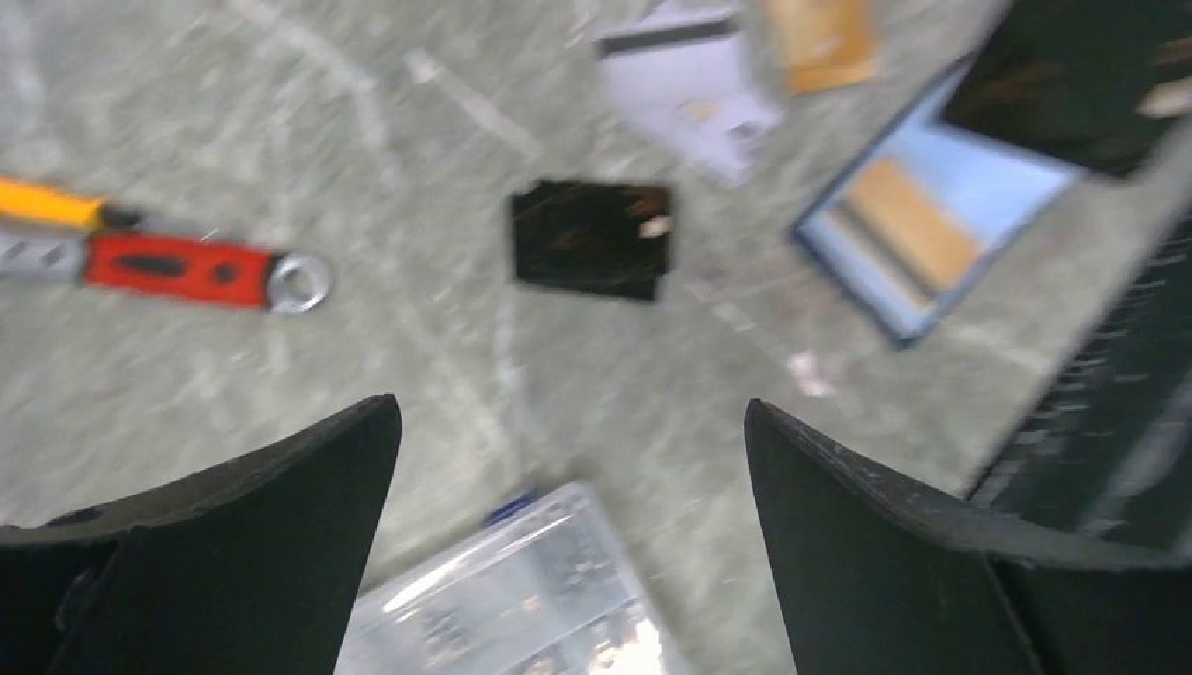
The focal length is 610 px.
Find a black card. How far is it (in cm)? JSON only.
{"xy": [593, 228], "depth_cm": 36.3}
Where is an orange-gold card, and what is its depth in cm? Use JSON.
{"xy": [825, 38], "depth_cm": 37.4}
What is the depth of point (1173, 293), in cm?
38.0
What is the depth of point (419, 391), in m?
0.36
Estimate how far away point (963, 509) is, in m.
0.08
